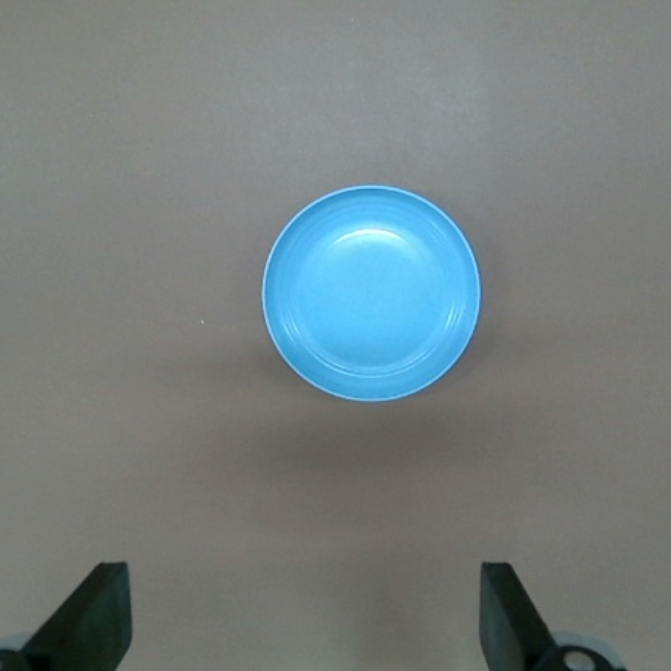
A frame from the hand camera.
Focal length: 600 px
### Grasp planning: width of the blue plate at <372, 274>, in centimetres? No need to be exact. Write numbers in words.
twenty centimetres

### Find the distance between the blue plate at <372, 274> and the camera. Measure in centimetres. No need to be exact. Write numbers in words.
fifty-five centimetres

